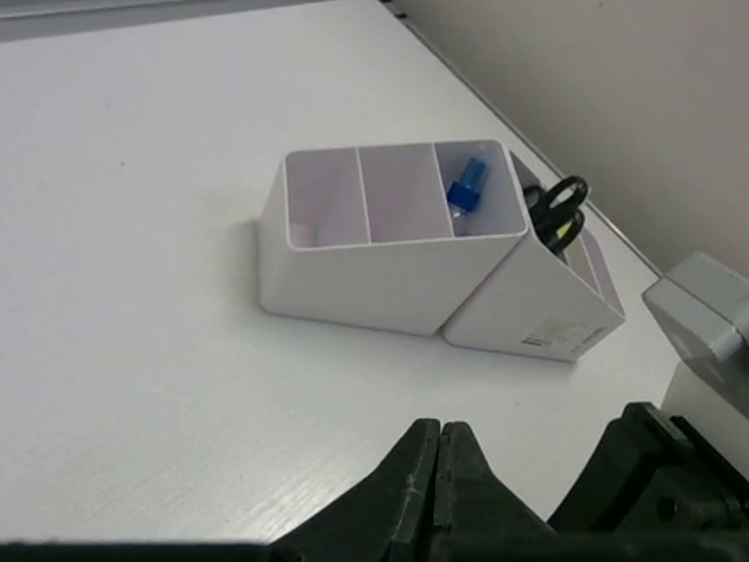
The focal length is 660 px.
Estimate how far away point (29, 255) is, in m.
0.40
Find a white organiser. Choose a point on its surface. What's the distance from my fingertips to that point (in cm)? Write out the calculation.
Where the fingertips would meet: at (439, 434), depth ≈ 14.9 cm
White organiser: at (361, 250), depth ≈ 42.3 cm
Ahead = object depth - fingertip depth = 42.3 - 14.9 = 27.4 cm
Right of the fingertips ≈ -6.0 cm
Down from the fingertips ≈ -8.7 cm
Straight-line distance = √(ahead² + right² + down²) = √(27.4² + (-6.0)² + (-8.7)²) = 29.4 cm
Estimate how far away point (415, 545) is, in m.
0.08
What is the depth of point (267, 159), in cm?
54.6
